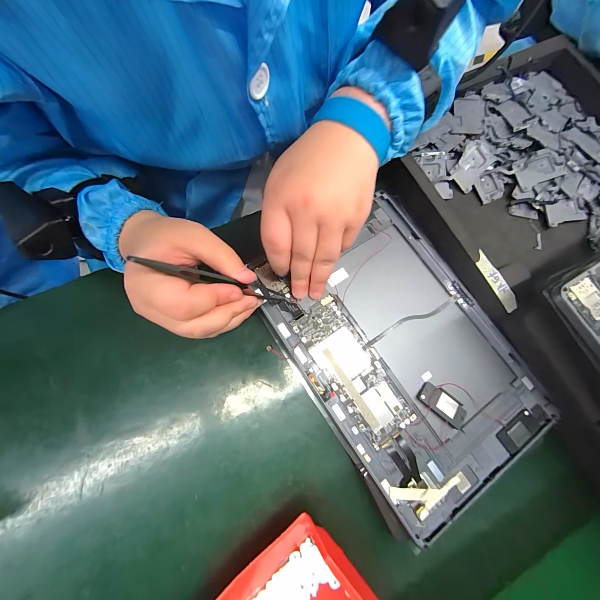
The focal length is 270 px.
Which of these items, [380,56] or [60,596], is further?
[60,596]

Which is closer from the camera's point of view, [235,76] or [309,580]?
[235,76]

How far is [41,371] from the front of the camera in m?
0.228

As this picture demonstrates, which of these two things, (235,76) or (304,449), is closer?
(235,76)

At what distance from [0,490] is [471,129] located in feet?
1.753

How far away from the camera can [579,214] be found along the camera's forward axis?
286mm

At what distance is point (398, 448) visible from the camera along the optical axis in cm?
21.2

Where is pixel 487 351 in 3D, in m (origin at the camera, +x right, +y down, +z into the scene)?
(0.169, 0.046, 0.241)

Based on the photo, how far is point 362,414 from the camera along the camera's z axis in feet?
0.713

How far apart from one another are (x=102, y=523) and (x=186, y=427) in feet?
0.283

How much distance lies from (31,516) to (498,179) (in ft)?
1.688

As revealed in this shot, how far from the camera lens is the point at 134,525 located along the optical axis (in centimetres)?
20.6

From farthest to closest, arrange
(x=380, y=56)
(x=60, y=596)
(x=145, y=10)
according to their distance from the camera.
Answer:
(x=60, y=596) → (x=380, y=56) → (x=145, y=10)

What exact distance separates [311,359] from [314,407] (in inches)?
1.84

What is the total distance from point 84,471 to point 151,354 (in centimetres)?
9.9

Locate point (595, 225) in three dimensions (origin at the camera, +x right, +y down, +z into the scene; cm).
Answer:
(31.2, -7.8, 28.2)

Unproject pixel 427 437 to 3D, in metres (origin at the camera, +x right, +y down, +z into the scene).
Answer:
(0.103, 0.111, 0.218)

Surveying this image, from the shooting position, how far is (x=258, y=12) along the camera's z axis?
0.141 metres

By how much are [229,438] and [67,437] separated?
0.426 feet

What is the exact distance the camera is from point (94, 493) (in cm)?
20.8

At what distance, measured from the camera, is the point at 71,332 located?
0.794 feet

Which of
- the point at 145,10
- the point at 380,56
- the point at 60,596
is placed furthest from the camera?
the point at 60,596

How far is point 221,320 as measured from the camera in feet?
0.616
